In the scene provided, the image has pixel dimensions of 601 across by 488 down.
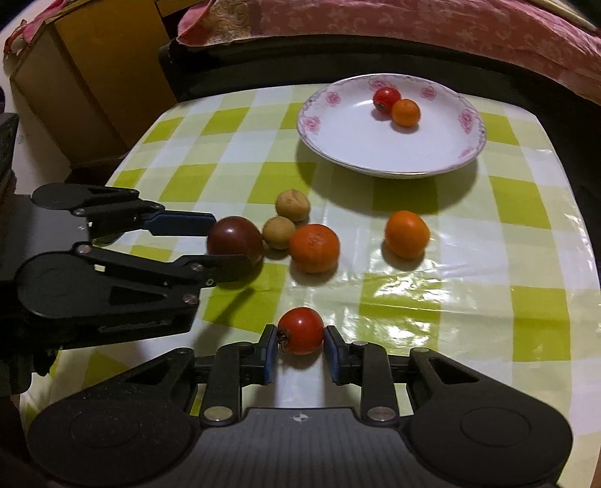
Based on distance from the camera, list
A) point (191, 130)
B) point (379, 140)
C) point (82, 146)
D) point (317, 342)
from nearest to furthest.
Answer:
point (317, 342), point (379, 140), point (191, 130), point (82, 146)

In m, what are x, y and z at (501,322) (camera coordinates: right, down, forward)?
(0.135, 0.039, 0.151)

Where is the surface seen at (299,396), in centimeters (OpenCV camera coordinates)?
(-0.2, 8.3, 16.0)

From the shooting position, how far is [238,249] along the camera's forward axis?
0.186 meters

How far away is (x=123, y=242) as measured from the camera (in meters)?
0.252

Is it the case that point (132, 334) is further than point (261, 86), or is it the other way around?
point (261, 86)

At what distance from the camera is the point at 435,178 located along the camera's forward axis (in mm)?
221

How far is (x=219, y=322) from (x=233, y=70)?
36.1cm

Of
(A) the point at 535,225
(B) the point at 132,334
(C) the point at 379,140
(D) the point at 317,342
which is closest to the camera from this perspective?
(B) the point at 132,334

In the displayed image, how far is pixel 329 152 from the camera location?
0.239m

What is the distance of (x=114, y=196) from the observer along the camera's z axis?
0.153m

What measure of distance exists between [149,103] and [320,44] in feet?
2.112

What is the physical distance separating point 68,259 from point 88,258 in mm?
11

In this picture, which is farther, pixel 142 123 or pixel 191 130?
pixel 142 123

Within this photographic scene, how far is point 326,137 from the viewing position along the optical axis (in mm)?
256

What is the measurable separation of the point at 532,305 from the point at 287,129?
29.6 cm

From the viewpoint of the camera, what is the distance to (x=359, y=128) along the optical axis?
261 mm

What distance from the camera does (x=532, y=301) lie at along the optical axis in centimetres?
14.9

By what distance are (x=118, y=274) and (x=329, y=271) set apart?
0.138m

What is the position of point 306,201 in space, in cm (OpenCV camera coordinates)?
(0.3, -4.9, 21.5)

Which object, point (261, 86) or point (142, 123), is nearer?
point (261, 86)

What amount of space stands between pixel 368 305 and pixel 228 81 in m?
0.385

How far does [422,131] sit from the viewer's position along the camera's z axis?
9.54 inches
